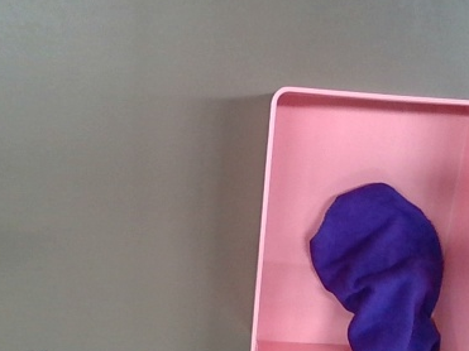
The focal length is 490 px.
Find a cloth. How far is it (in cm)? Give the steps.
Position in the image: (381, 269)
Edge pixels: (342, 304), (442, 256)
Apparent span = sqrt((442 - 342)^2 + (304 - 256)^2) = 111 px
Physical span: about 13.0 cm
Depth = focal length * physical span / apparent span = 490 * 13.0 / 111 = 57.4 cm
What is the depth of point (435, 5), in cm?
51.0
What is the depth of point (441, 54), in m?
0.522
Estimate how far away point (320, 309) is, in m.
0.592
